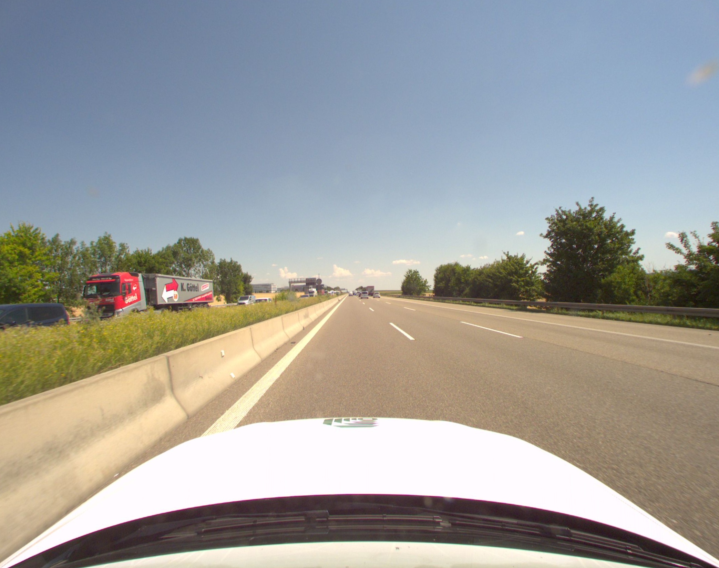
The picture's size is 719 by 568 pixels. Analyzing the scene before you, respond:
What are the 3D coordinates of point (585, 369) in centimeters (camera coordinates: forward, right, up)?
(663, 434, -163)

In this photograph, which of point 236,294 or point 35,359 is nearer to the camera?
point 35,359

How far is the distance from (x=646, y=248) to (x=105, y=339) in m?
30.7

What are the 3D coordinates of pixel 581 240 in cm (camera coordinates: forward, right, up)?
(2425, 1551, 300)

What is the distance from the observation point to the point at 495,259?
4090cm

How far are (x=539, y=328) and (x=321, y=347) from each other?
9.39 m

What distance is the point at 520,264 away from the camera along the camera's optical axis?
35911 mm

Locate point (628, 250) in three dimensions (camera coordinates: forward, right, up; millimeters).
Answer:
(24033, 18537, 2244)

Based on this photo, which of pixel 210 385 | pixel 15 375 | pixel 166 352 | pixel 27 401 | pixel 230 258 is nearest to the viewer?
pixel 27 401

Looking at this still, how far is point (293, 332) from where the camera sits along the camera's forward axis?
1213 cm

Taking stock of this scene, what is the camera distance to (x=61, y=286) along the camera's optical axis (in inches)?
1069

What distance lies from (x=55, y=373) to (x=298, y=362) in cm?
480

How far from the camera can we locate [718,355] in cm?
789

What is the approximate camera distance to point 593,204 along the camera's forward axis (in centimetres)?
2442

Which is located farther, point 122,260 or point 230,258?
point 230,258

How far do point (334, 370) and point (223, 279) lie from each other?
66833 millimetres

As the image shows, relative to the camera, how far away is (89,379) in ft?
9.39

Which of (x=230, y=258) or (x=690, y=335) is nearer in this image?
(x=690, y=335)

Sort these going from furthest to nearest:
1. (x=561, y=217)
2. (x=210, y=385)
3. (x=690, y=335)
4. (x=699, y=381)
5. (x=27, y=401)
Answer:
(x=561, y=217), (x=690, y=335), (x=699, y=381), (x=210, y=385), (x=27, y=401)

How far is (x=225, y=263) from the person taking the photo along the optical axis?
223 feet

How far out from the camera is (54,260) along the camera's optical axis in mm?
26213

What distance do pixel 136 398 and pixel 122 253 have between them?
126 feet

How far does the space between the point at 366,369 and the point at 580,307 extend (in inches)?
760
